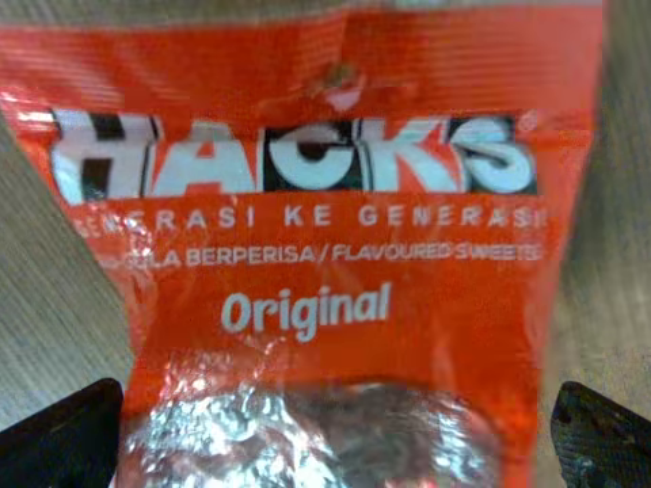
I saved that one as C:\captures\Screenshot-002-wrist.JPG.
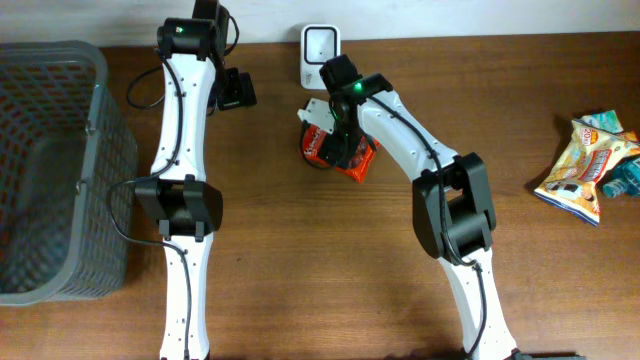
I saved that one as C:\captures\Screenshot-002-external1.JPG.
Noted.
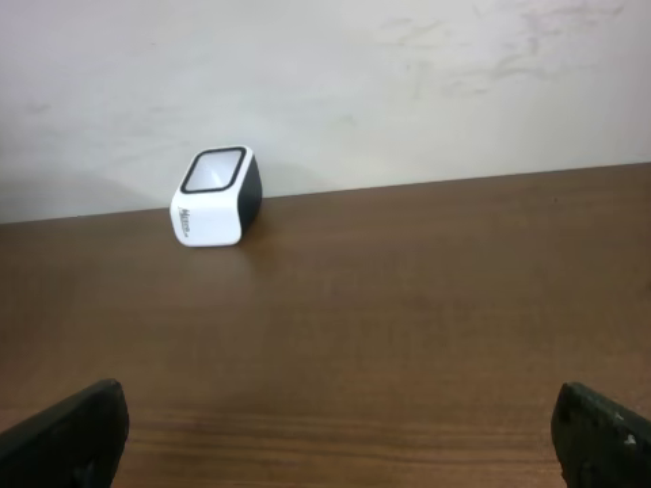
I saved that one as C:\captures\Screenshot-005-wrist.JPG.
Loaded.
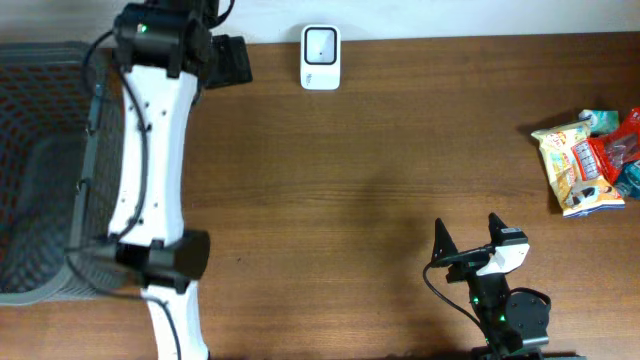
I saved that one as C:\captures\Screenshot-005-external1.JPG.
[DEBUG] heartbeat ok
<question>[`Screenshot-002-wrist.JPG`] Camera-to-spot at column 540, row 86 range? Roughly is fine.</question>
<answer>10 cm.</answer>
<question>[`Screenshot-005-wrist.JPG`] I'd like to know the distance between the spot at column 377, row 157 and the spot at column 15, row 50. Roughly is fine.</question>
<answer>51 cm.</answer>
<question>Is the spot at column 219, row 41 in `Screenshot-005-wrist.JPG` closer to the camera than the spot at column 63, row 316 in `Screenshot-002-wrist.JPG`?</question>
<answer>No.</answer>
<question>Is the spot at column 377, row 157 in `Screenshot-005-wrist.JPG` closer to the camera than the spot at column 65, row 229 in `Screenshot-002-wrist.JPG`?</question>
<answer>No.</answer>
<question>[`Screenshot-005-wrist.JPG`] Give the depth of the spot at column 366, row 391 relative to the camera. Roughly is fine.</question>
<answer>31 cm.</answer>
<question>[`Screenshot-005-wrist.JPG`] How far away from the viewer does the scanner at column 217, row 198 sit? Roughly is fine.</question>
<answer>52 cm.</answer>
